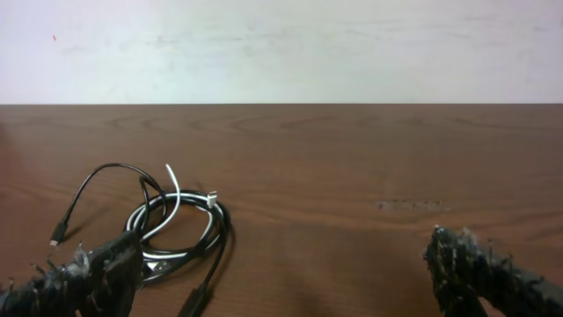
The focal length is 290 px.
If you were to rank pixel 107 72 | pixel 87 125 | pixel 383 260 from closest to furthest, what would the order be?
1. pixel 383 260
2. pixel 87 125
3. pixel 107 72

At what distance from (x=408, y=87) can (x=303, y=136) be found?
9.04 inches

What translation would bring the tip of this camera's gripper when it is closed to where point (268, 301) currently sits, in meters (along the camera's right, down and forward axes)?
(-0.009, 0.092, 0.156)

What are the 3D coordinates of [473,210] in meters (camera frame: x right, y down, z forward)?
(0.217, 0.059, 0.315)

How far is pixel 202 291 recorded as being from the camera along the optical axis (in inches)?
10.12

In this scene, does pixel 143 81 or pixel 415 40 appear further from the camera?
pixel 143 81

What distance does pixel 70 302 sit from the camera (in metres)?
0.066

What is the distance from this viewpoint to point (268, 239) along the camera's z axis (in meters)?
0.309

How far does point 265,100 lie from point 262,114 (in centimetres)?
4.6

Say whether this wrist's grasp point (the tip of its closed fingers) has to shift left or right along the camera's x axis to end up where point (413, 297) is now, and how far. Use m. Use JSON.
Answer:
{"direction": "right", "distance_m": 0.115}

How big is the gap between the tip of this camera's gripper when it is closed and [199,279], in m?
0.212

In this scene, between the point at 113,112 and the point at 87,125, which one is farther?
the point at 113,112

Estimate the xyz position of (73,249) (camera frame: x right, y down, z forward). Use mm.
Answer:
(-234, 105, 322)

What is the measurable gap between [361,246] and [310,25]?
40.0 cm

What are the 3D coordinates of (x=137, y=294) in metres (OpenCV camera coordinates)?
(-0.133, 0.129, 0.267)

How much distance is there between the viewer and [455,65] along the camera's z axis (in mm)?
500

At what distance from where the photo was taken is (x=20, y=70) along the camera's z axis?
726 millimetres

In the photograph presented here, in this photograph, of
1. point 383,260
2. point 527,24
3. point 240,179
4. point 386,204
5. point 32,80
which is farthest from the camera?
point 32,80

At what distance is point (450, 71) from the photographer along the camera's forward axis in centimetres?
50.6

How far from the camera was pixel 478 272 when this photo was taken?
2.67 inches

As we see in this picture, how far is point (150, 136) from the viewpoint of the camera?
541 mm

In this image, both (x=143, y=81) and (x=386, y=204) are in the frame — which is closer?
(x=386, y=204)

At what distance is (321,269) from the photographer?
0.273m

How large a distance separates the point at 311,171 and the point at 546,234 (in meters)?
0.258

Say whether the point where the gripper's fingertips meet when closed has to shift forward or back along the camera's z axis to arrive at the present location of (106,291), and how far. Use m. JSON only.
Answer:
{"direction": "back", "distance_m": 0.017}

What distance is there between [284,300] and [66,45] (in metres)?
0.750

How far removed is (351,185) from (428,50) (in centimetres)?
30.6
